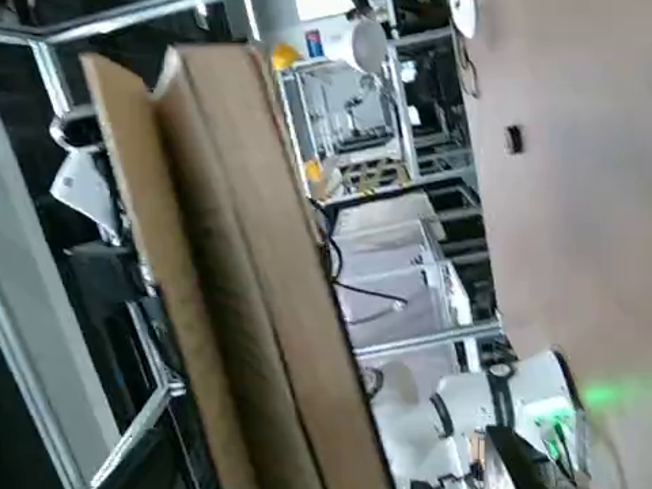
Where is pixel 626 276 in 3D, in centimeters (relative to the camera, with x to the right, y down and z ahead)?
(36.9, 3.9, 61.8)

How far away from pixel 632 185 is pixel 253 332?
0.553 m

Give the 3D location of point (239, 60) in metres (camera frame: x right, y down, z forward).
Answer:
(-0.024, -0.051, 0.147)

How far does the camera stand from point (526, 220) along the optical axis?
1064mm

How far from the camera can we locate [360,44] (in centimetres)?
109.7

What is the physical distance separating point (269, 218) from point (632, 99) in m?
0.521

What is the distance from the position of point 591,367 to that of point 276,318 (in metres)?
0.826

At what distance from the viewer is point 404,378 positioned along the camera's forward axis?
3.305ft

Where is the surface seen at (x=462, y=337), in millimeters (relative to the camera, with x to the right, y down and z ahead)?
(446, 303, 1687)

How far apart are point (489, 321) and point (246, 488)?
164.4cm

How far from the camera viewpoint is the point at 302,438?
0.139 meters

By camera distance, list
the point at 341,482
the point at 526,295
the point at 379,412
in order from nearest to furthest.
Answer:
the point at 341,482, the point at 379,412, the point at 526,295

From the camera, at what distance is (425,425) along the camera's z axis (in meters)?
0.892

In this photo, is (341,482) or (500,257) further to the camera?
(500,257)

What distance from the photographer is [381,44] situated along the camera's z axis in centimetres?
113.5

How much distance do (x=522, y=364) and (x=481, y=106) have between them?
0.628 m

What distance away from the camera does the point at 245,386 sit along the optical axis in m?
0.150

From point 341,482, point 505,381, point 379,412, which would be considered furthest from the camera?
point 505,381

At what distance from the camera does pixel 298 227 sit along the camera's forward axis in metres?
0.145

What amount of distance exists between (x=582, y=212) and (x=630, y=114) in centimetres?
22.5

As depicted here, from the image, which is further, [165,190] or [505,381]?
[505,381]

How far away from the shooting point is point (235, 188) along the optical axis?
14.2 centimetres

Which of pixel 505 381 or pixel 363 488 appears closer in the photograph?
pixel 363 488
